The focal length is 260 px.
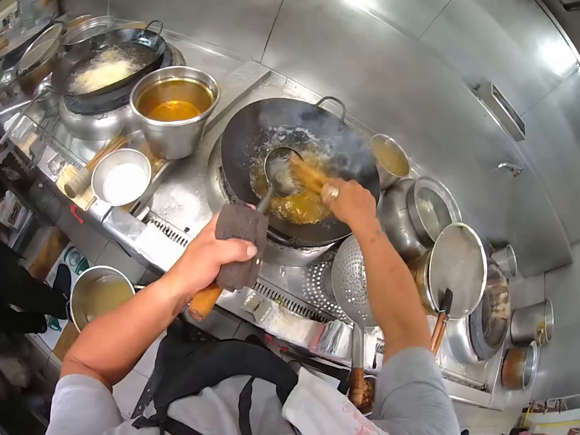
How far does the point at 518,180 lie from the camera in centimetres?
88.4

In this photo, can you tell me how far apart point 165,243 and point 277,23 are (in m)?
0.952

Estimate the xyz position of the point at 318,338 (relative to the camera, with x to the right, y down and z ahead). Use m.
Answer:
(0.076, 0.315, 0.608)

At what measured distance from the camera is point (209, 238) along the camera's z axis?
0.303 metres

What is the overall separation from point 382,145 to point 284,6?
2.292 feet

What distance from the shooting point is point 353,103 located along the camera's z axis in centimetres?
104.0

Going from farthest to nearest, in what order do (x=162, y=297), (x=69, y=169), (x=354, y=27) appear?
(x=354, y=27), (x=69, y=169), (x=162, y=297)

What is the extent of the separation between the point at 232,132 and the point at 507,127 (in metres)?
1.069

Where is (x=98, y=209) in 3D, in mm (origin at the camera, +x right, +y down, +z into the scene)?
(-541, -32, 574)

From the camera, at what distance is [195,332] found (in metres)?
1.221

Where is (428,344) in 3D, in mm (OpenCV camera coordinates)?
(214, 188, 309)

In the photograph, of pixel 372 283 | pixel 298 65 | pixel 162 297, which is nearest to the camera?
pixel 162 297

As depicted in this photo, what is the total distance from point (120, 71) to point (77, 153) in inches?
12.70

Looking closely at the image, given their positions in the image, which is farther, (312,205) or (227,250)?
(312,205)

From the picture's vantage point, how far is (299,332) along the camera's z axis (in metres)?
0.620

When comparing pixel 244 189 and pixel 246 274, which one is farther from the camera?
pixel 244 189

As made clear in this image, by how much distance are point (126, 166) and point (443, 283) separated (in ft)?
3.218

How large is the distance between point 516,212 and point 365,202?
1241 mm

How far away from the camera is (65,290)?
102.5 cm

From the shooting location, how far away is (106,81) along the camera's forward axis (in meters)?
0.587

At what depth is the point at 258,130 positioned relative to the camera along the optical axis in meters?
0.699

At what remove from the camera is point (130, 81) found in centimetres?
64.4

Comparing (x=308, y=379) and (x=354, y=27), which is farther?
(x=354, y=27)
